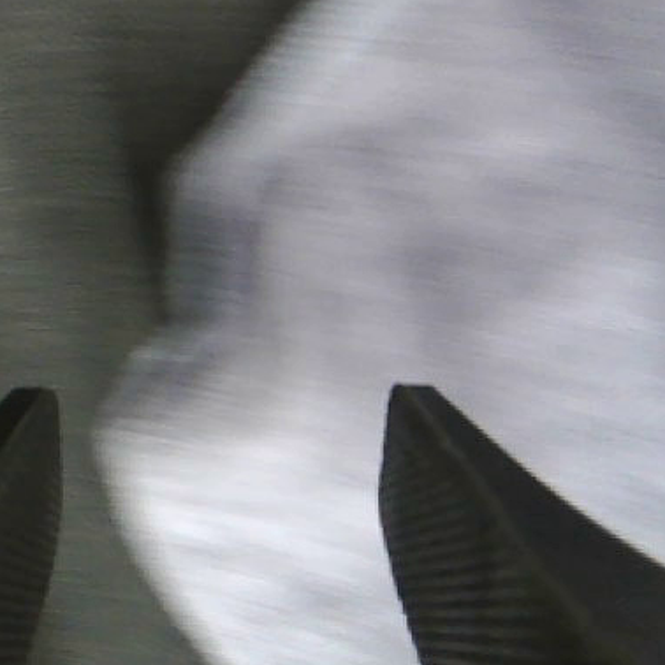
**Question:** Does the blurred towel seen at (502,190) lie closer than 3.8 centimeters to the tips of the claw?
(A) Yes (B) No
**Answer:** (B) No

